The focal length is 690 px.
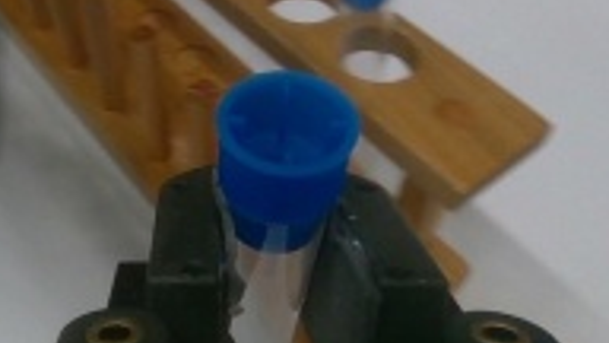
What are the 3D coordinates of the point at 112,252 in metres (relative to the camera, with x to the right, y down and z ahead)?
(-0.070, 0.030, 0.245)

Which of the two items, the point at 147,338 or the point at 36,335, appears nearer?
the point at 147,338

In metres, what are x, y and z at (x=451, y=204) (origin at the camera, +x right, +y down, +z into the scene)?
(0.035, 0.008, 0.173)

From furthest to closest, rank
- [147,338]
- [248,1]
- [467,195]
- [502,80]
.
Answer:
[502,80] > [248,1] > [467,195] > [147,338]

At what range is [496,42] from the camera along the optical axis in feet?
1.092

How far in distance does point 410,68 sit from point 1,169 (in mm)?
165

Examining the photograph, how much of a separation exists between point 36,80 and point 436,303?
0.854 ft

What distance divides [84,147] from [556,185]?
0.614 feet

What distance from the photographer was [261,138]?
72 mm

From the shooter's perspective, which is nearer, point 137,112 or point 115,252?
point 115,252

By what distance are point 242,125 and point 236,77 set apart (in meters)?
0.218

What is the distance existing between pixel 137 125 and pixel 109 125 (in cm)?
1.1

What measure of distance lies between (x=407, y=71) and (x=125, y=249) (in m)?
0.118

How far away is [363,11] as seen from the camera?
18.1cm

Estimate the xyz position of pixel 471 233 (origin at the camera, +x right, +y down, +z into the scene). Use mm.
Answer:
(60, 23, 267)

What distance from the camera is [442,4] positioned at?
347 millimetres

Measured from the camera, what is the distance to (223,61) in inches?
11.35

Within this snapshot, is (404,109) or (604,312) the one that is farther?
(604,312)

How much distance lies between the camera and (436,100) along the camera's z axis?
0.187 m

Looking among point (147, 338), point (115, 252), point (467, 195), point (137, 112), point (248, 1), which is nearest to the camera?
point (147, 338)

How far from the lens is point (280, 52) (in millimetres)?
200

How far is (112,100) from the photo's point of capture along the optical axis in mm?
263

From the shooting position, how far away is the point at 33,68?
0.977 feet
